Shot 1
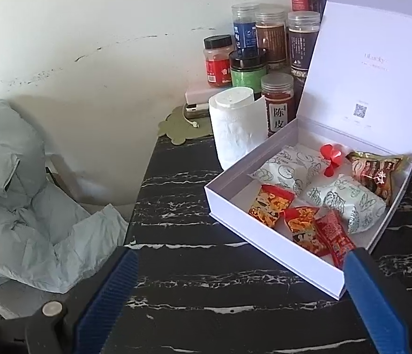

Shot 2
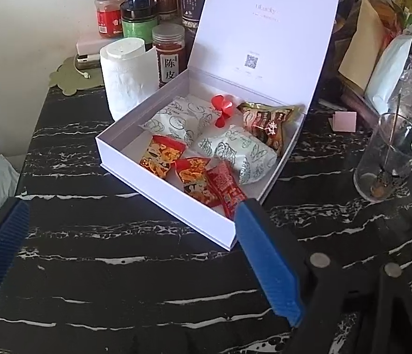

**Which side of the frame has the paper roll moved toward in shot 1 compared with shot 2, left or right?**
right

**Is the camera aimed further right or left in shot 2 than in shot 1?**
right

